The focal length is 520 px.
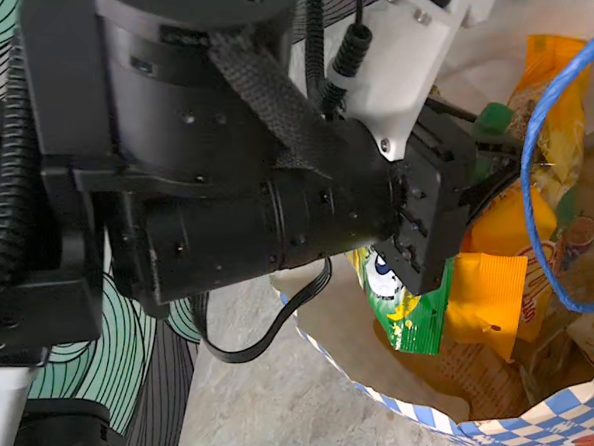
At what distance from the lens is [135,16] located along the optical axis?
0.14 meters

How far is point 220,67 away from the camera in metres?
0.15

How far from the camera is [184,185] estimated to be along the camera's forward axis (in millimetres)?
177

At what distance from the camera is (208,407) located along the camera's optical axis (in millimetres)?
866

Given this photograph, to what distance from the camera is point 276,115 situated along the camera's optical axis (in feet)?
0.52

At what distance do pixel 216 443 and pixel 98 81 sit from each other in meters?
0.75

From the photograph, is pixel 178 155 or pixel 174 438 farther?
pixel 174 438

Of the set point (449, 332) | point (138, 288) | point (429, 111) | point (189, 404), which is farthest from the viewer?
point (189, 404)

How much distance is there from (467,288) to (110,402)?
77.1 cm

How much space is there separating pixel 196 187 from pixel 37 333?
0.07 m

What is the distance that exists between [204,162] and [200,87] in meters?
0.03

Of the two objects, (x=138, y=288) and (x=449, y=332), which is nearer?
(x=138, y=288)

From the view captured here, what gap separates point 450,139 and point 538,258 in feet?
0.28

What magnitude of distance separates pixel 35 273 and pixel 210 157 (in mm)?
66

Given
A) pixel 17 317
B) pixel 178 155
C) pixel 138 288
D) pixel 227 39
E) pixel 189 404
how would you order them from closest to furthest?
pixel 227 39, pixel 178 155, pixel 17 317, pixel 138 288, pixel 189 404

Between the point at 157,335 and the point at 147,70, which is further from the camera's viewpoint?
the point at 157,335

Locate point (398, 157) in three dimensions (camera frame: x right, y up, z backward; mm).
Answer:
(46, 27, -224)

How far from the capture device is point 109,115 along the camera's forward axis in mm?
167

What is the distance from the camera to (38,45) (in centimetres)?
15.1

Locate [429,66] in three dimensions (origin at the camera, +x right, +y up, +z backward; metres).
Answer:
(0.055, 0.060, -0.210)

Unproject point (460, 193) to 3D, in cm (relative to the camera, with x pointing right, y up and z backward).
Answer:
(7.3, 1.3, -22.3)

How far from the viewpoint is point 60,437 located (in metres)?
0.38

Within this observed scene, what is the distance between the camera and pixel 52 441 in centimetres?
38.0
